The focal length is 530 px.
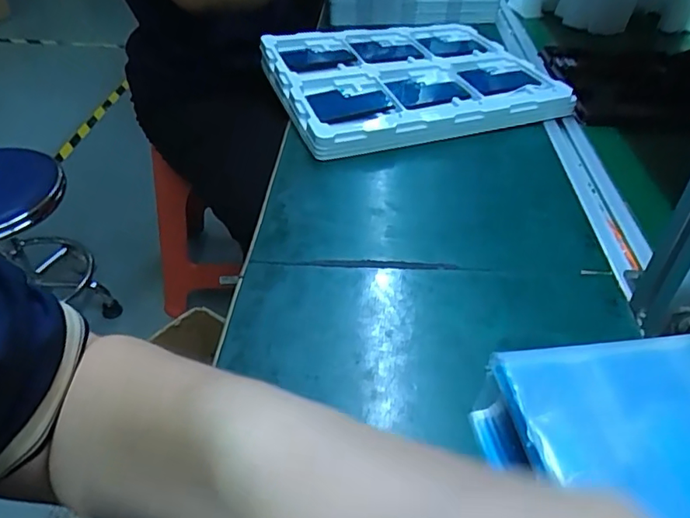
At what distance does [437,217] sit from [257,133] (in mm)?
646

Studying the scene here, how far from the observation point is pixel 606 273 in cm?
42.8

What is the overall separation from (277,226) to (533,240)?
0.224 metres

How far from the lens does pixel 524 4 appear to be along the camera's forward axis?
0.962m

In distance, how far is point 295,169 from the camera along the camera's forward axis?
545mm

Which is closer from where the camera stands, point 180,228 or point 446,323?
point 446,323

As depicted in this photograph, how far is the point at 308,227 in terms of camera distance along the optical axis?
469mm

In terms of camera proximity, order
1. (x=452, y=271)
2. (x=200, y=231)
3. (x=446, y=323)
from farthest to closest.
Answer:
(x=200, y=231)
(x=452, y=271)
(x=446, y=323)

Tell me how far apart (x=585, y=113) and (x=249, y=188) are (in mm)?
701

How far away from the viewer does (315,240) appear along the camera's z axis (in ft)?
1.504

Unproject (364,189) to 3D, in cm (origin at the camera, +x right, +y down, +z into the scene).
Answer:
(1.9, -6.8, 52.3)

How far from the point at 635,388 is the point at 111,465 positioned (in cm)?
26.7

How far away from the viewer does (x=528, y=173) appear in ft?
1.783

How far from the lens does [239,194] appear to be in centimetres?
116.8

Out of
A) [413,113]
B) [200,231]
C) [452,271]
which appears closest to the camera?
[452,271]

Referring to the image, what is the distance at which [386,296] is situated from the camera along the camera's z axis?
40.5 centimetres

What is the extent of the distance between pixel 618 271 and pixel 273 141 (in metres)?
0.745

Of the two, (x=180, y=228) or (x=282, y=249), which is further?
(x=180, y=228)

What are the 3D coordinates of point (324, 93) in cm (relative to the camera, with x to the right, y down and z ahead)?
(-2.4, -19.4, 62.5)

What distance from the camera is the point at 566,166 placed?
21.57 inches

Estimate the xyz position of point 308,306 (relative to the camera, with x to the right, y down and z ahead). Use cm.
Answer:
(-2.8, 3.6, 40.6)

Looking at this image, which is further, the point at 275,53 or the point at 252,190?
the point at 252,190
